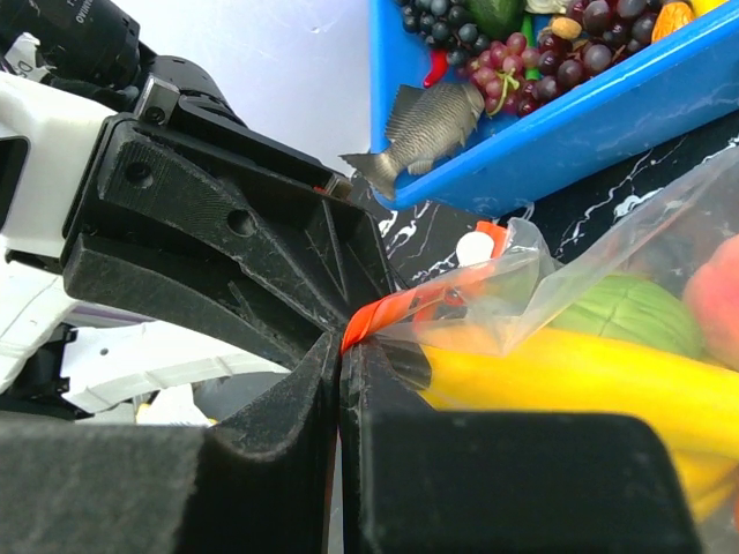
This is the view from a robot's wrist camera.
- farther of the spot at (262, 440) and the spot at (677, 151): the spot at (677, 151)
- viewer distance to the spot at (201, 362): 419 mm
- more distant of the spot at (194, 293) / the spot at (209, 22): the spot at (209, 22)
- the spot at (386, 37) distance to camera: 496 mm
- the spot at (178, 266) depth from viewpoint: 174 mm
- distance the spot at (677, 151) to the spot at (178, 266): 369 mm
